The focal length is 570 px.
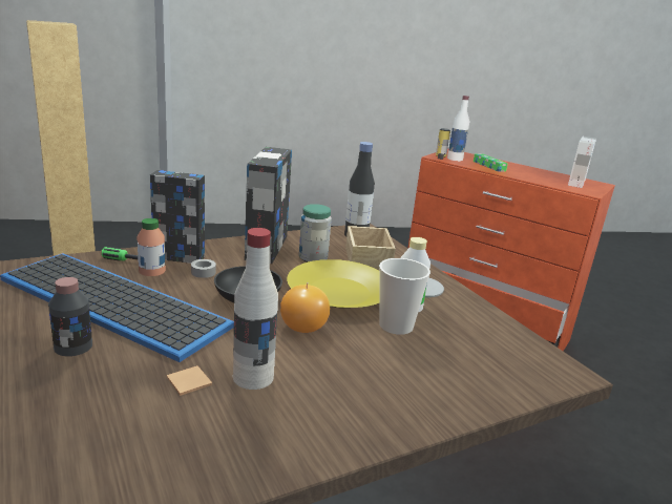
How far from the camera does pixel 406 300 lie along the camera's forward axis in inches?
37.68

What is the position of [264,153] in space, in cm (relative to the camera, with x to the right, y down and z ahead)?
(-15.4, -21.0, 121.9)

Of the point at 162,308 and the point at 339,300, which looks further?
the point at 339,300

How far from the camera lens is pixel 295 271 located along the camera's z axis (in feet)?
3.735

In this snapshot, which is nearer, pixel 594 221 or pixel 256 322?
pixel 256 322

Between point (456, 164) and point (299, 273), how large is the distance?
173.1cm

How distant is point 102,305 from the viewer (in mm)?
961

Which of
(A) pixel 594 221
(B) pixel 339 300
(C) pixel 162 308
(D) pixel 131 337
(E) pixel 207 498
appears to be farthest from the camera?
(A) pixel 594 221

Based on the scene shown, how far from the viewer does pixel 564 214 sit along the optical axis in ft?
7.996

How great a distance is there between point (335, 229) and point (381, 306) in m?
0.481

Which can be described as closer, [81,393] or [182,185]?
[81,393]

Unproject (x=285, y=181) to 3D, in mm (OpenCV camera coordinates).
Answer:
(-111, -154, 1239)

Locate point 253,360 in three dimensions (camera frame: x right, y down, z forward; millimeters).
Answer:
(-115, 152, 795)

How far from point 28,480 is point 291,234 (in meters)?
0.836

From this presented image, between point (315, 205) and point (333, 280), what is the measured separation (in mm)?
181

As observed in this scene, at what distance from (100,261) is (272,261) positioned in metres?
0.346

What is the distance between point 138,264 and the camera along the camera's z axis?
1155 mm

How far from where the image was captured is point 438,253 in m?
2.839

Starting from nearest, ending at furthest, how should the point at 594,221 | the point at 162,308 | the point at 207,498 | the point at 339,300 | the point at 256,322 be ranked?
the point at 207,498, the point at 256,322, the point at 162,308, the point at 339,300, the point at 594,221

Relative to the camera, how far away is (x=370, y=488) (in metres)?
1.882

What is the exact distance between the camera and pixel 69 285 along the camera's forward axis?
32.29 inches

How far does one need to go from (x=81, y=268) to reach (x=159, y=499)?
59.3 centimetres

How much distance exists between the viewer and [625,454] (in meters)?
2.151
